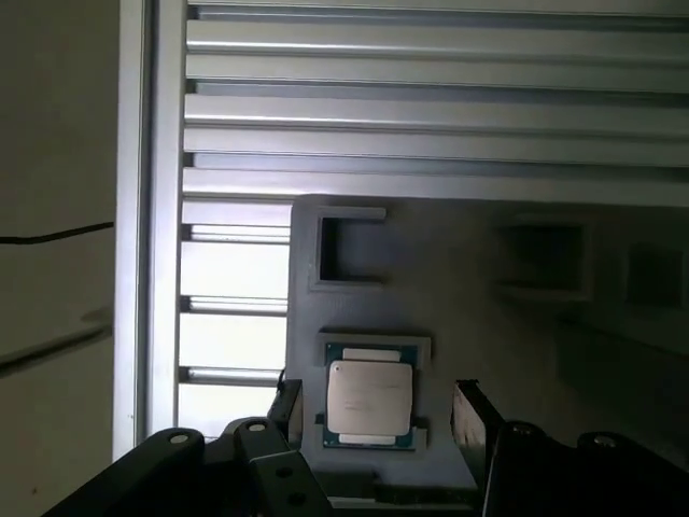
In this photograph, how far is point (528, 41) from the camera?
0.746 feet

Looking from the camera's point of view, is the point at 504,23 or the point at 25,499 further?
the point at 25,499

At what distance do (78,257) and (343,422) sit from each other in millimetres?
1066

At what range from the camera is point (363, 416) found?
21.4 centimetres

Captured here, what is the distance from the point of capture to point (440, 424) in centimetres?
22.8

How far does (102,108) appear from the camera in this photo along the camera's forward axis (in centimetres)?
103.3

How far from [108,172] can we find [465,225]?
1.059 m

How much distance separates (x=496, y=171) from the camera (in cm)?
23.1

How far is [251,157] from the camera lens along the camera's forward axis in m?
0.232

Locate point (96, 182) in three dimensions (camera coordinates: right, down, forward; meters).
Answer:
(-0.614, -0.200, 1.039)

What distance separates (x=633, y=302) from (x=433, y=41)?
0.176 meters

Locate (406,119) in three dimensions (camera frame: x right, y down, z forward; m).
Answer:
(0.033, -0.078, 0.230)

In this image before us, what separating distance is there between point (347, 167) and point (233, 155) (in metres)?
0.063

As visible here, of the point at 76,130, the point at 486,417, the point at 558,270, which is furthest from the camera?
the point at 76,130

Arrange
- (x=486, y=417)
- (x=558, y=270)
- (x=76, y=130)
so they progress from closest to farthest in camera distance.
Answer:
(x=486, y=417), (x=558, y=270), (x=76, y=130)

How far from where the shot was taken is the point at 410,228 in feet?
0.741

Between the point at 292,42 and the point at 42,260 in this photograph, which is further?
the point at 42,260

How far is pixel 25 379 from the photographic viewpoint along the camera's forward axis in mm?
1057

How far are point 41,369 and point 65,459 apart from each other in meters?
0.236

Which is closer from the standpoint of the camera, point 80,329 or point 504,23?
point 504,23

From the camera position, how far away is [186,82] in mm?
232

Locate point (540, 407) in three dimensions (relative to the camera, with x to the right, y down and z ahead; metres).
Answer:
(0.105, 0.078, 0.228)

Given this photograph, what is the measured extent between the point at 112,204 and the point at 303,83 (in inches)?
38.60
